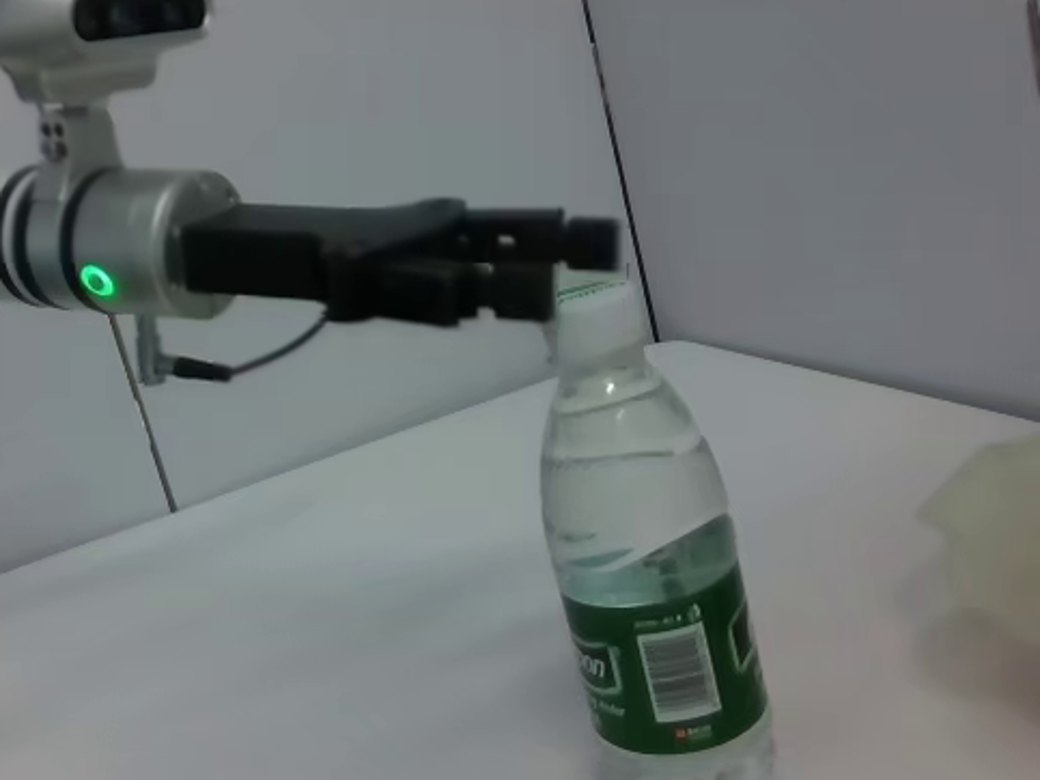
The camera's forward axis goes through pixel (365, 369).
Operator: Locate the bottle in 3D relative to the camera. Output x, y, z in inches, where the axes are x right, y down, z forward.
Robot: 3.3, 1.7, 16.1
